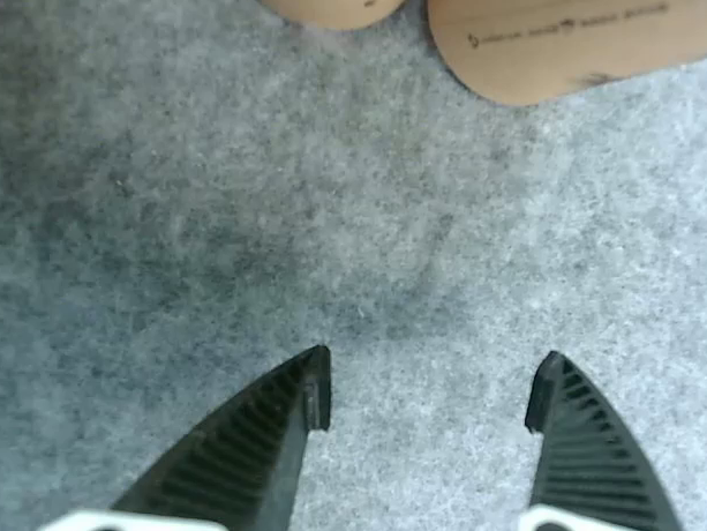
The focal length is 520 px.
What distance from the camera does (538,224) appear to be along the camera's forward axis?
0.147m

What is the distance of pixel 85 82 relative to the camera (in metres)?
0.128

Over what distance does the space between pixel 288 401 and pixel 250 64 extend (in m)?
0.085

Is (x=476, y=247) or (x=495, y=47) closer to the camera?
(x=495, y=47)

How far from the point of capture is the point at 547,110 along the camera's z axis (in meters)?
0.149

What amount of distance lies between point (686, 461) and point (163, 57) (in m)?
0.184

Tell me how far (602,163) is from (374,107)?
6.9cm

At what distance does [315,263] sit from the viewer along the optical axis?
0.135 m

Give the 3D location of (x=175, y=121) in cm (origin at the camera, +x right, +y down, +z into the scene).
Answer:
(-4.4, -3.6, 13.1)

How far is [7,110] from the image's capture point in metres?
0.124

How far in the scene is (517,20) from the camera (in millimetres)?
111

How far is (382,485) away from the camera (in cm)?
13.6

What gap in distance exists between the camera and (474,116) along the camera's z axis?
0.475 feet

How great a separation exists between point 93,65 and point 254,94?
0.125 feet

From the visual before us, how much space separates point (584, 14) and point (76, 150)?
0.115m

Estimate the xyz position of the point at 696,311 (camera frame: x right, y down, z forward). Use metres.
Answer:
(0.104, 0.014, 0.155)

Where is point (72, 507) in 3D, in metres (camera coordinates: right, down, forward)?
(-0.066, 0.056, 0.123)

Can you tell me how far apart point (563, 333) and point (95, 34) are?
14.5 cm

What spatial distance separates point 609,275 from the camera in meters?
0.150

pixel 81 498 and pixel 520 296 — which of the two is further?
pixel 520 296
